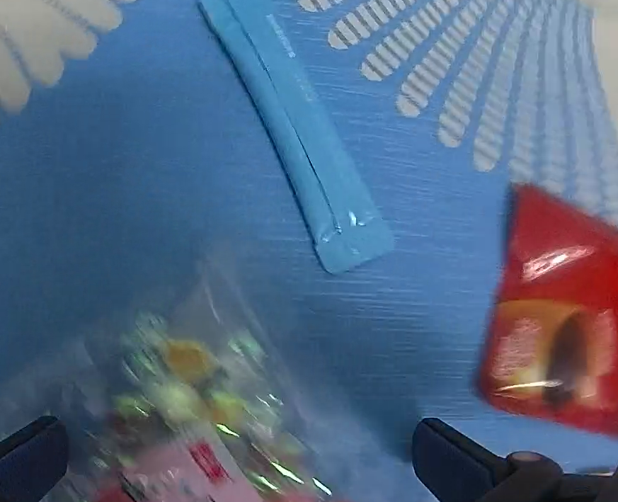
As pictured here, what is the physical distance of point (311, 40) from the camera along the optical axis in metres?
0.169

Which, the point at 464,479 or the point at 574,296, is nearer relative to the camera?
the point at 464,479

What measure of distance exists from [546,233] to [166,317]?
12.8 cm

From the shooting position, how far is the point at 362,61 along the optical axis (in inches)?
6.69

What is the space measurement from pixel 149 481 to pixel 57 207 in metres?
0.088

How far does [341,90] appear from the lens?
16.7cm

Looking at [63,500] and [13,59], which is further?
[13,59]

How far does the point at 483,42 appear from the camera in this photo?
0.178 metres

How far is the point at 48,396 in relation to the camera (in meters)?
0.140

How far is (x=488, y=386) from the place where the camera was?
0.157m

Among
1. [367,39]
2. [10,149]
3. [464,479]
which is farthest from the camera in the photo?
[367,39]

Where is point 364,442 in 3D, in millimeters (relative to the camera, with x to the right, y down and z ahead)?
(18, 57, 150)

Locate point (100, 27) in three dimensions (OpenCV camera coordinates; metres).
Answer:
(-0.069, -0.079, 0.161)

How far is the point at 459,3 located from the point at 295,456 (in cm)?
16.9

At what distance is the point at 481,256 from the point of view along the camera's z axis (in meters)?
0.165

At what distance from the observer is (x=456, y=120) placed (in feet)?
0.563

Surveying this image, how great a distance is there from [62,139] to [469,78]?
140 mm

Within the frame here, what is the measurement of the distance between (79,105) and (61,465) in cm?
11.2

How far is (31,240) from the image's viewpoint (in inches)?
5.80

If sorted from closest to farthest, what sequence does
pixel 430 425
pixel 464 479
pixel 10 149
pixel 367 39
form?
pixel 464 479 → pixel 430 425 → pixel 10 149 → pixel 367 39

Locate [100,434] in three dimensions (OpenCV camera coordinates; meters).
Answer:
(-0.061, 0.054, 0.139)

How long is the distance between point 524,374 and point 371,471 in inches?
2.31

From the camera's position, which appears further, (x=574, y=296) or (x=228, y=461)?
(x=574, y=296)
